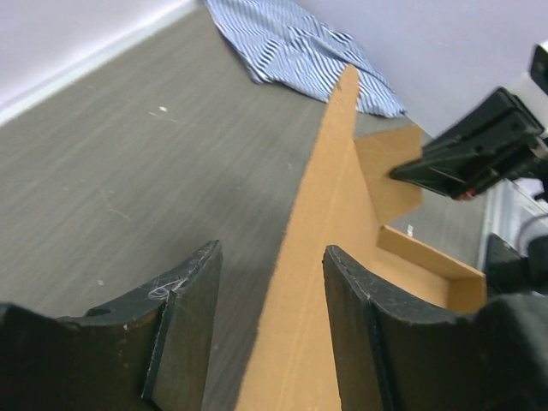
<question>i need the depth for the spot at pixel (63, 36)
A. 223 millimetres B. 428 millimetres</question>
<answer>B. 428 millimetres</answer>
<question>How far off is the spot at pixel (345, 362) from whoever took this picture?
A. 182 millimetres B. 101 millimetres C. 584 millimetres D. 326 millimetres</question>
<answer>B. 101 millimetres</answer>
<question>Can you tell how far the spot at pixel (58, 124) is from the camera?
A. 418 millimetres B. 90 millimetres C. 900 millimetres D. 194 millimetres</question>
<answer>A. 418 millimetres</answer>
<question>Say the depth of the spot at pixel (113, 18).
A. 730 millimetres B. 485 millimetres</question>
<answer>B. 485 millimetres</answer>
